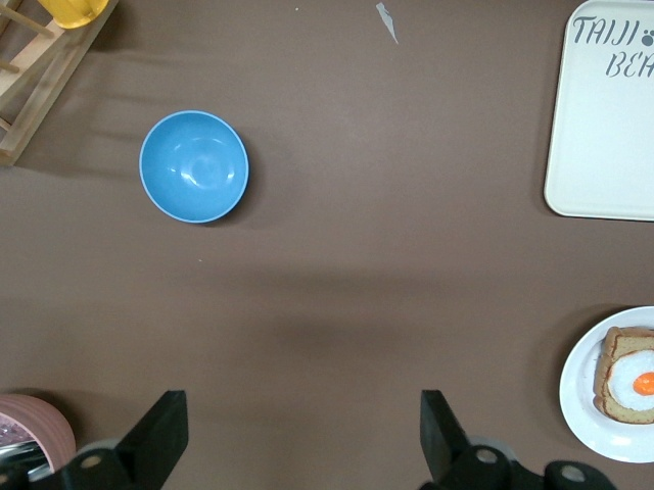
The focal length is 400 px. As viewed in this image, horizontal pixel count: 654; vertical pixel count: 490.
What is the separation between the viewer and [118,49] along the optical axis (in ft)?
1.67

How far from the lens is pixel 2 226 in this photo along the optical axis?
1.795 ft

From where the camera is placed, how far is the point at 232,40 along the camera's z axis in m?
0.50

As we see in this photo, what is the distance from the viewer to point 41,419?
52.0 centimetres

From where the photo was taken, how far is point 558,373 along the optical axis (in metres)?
0.55

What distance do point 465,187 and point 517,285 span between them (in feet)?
0.50

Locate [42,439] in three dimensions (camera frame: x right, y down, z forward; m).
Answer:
(-0.364, 0.240, 0.497)

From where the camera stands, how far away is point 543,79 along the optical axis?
500mm

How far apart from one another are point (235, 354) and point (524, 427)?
16.88 inches

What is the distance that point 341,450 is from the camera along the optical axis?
578 millimetres

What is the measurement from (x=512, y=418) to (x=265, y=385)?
0.36 metres

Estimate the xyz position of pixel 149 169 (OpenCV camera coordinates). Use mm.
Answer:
(-224, -99, 489)

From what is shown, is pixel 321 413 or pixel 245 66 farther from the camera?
pixel 321 413

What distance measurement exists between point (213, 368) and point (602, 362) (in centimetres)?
53.7

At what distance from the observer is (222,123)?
0.47 metres

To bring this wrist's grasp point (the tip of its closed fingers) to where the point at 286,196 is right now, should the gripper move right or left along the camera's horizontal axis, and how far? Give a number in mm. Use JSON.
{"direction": "left", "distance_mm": 48}

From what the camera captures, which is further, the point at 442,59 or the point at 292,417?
the point at 292,417

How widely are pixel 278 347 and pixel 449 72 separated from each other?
1.416 feet

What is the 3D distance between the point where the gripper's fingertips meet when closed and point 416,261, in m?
0.40

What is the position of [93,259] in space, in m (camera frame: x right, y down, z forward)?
(-0.331, 0.014, 0.550)

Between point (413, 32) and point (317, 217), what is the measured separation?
265mm

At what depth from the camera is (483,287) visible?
53.9 cm

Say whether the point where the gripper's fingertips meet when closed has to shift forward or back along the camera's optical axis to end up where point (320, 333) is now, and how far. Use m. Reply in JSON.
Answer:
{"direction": "forward", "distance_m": 0.390}

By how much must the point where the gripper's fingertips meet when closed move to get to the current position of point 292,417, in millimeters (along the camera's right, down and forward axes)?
(-44, 181, 409)

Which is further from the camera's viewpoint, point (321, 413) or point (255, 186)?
point (321, 413)
